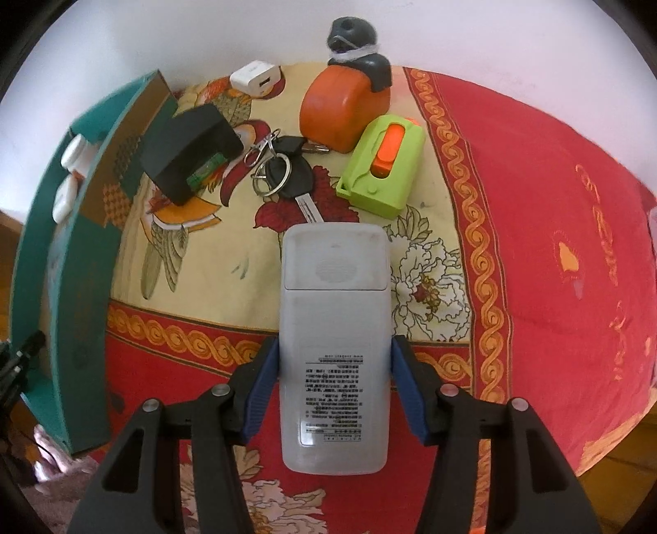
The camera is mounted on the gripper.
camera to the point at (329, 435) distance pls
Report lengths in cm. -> 9.7
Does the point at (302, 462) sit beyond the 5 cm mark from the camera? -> yep
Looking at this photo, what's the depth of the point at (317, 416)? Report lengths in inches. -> 3.9
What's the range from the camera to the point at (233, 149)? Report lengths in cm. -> 14.3
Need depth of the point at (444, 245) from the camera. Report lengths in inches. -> 5.2
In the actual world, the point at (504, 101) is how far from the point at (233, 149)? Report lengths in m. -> 0.257
